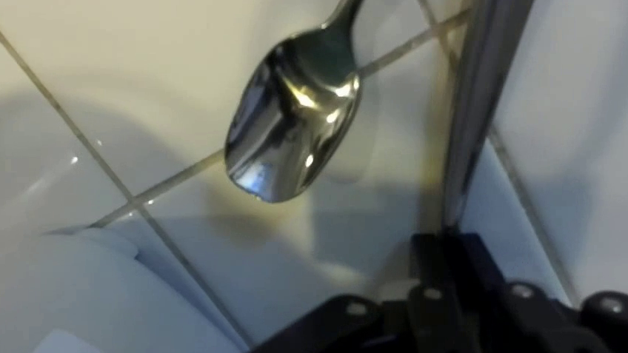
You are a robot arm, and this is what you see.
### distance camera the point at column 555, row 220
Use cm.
16.3 cm

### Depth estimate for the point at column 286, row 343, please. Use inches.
4.2 in

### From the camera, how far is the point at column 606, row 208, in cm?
15.8 cm

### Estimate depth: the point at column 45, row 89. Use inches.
6.9 in

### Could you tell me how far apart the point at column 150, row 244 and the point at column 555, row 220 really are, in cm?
13.6 cm

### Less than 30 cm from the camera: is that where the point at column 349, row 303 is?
yes

